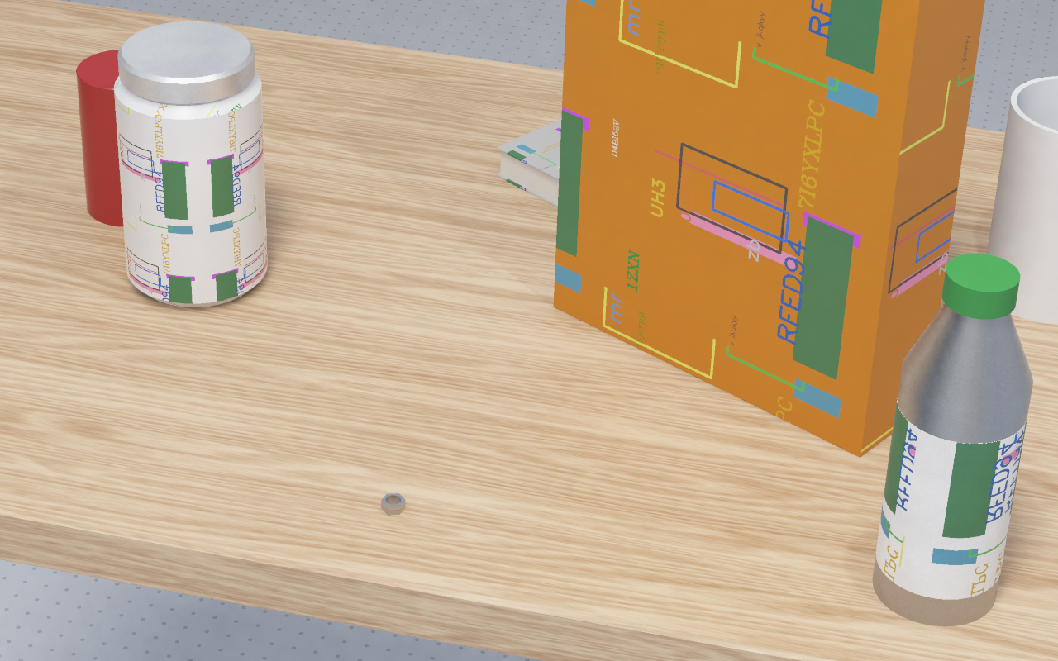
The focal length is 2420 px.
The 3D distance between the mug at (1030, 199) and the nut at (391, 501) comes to 36.7 cm.
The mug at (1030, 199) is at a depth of 122.4 cm.
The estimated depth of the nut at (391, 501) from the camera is 110.5 cm.
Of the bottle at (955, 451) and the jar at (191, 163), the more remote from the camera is the jar.
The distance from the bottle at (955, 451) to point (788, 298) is 16.5 cm.
